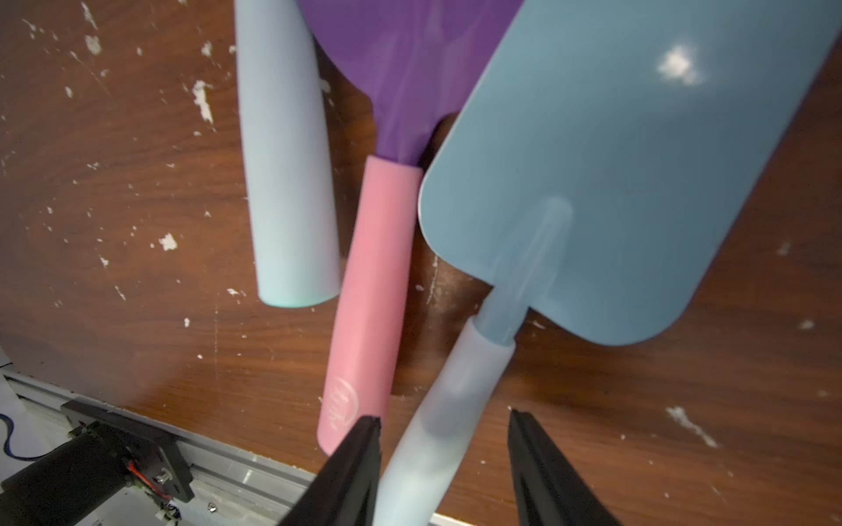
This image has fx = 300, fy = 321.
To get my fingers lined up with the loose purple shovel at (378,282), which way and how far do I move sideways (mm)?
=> Roughly 23 mm left for the loose purple shovel at (378,282).
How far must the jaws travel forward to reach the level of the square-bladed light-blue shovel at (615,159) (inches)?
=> 0.7 in more.
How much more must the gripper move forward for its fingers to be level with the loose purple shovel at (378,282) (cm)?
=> Roughly 2.3 cm.
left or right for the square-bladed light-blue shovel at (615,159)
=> Should be right.
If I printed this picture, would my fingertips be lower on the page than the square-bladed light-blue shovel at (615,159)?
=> Yes.
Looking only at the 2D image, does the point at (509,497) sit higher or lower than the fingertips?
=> The point at (509,497) is lower in the 2D image.
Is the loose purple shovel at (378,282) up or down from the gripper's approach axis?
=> For pointing at the loose purple shovel at (378,282), the required vertical shift in gripper coordinates is up.
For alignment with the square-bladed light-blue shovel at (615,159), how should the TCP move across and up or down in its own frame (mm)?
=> In the tool frame, pointing the fingers straight at the square-bladed light-blue shovel at (615,159) calls for a shift of 42 mm right and 76 mm up.
